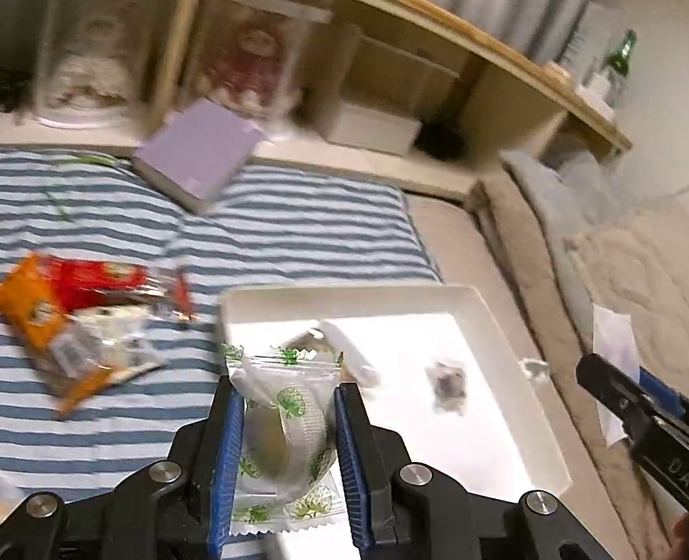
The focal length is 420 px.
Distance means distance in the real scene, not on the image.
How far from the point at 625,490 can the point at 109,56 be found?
0.915 meters

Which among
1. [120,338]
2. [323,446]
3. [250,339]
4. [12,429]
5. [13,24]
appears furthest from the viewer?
[13,24]

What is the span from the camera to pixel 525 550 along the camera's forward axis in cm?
6.2

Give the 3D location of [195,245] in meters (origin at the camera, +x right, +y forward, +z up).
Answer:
(-0.150, 0.421, 0.035)

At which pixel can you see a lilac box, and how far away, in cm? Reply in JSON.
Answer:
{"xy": [199, 152], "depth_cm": 46.4}

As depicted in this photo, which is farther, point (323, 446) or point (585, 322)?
point (585, 322)

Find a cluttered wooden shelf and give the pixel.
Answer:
(149, 84)

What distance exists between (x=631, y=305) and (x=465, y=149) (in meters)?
0.514

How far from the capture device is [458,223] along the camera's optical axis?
74.0 centimetres

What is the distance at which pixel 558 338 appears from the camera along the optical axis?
59.7cm

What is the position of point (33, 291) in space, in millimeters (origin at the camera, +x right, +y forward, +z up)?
(-244, 277, -8)

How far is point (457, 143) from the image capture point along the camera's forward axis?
3.030 ft

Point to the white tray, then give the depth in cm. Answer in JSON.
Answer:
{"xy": [490, 356], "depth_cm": 49.6}

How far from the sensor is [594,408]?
537mm

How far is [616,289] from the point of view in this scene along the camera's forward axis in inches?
23.19

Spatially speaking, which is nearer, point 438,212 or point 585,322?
point 585,322

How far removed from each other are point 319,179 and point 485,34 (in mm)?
339

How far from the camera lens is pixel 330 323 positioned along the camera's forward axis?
1.325 feet

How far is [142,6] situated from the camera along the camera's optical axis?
417 millimetres

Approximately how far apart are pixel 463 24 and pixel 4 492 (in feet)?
2.357
